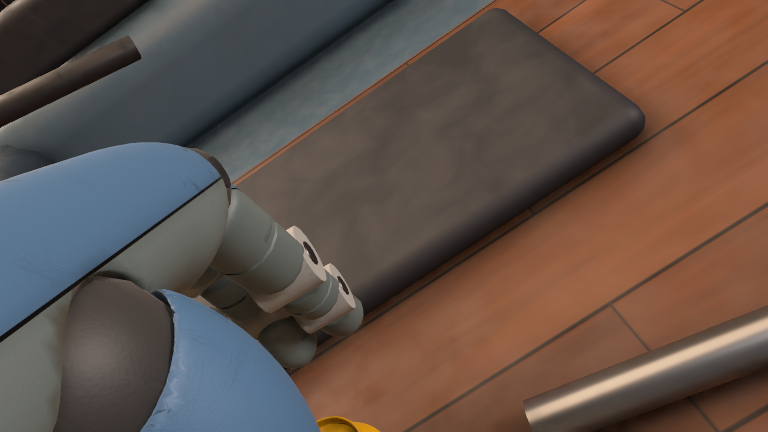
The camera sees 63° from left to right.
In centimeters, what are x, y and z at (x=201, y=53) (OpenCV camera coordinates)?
(-41.2, -36.7, 141.5)

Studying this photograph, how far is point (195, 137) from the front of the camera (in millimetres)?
1560

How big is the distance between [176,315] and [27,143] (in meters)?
1.531

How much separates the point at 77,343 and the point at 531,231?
0.304 metres

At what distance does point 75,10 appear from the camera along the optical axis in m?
1.396

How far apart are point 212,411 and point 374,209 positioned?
0.311 m

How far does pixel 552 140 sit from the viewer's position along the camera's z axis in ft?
1.238

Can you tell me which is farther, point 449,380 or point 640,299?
point 449,380

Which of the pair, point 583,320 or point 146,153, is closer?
point 146,153

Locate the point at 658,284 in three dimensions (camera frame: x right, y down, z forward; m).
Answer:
(0.137, 0.034, 0.313)

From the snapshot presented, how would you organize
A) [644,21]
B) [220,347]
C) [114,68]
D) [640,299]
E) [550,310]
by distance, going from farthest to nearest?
[114,68]
[644,21]
[550,310]
[640,299]
[220,347]

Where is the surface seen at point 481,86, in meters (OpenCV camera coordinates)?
(0.069, -0.092, 0.446)

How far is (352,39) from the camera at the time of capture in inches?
59.12

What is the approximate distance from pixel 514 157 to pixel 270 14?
1.158 metres

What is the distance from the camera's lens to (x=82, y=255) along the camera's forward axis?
0.368 feet

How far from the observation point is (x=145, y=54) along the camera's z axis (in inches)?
54.79

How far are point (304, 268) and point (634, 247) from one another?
18.4 cm

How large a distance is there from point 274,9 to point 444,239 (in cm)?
117.1

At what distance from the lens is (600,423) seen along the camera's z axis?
0.271 metres

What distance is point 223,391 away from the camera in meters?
0.114

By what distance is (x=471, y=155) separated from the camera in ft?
1.329

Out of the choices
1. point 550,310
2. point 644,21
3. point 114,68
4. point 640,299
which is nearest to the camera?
point 640,299

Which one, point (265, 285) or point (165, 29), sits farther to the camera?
point (165, 29)
